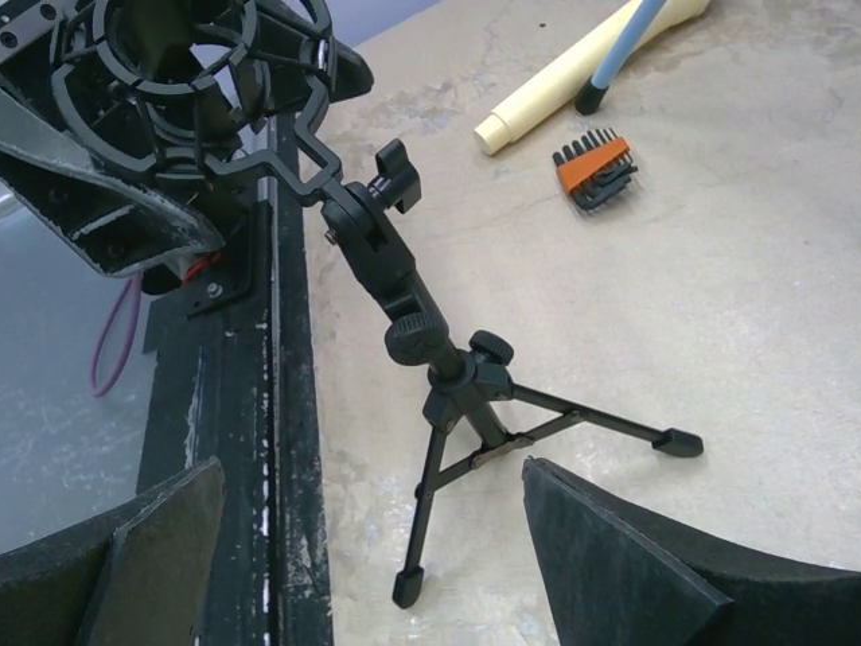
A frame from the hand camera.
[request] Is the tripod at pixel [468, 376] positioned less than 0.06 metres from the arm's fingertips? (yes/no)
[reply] No.
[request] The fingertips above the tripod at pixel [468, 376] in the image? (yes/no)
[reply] No.
